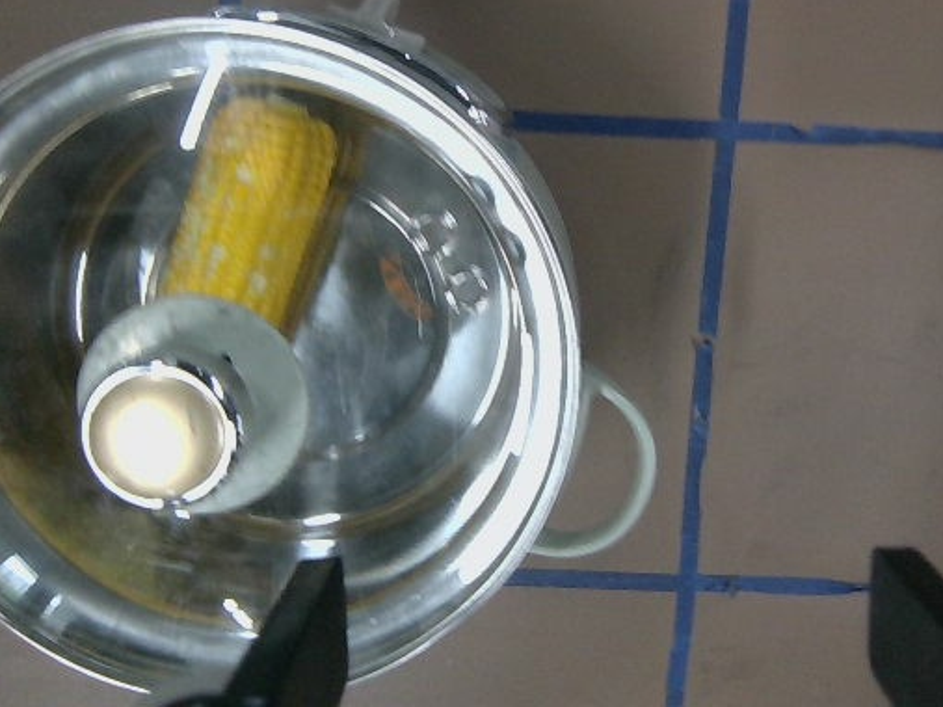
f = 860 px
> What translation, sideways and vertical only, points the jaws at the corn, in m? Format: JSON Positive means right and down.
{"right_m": -0.122, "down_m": -0.061}
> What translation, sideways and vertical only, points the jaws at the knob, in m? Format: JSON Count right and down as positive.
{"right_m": -0.117, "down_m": -0.005}
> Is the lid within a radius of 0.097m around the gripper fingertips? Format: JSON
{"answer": false}
